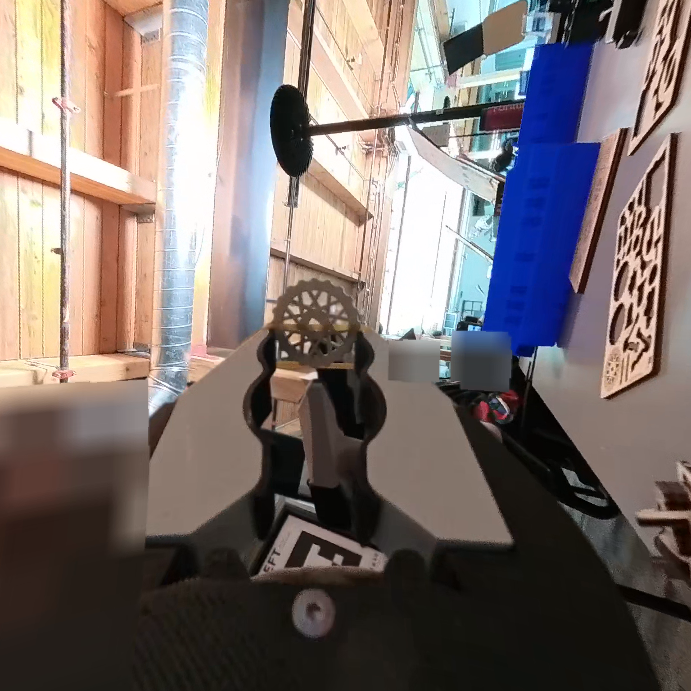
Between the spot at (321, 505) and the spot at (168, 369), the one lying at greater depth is the spot at (168, 369).
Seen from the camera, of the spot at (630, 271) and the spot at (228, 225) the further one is the spot at (228, 225).
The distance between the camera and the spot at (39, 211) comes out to 2.16 m.
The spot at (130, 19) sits 2.54 m from the camera.
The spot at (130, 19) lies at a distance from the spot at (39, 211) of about 1.55 m.
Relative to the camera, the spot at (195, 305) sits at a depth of 2.72 m.
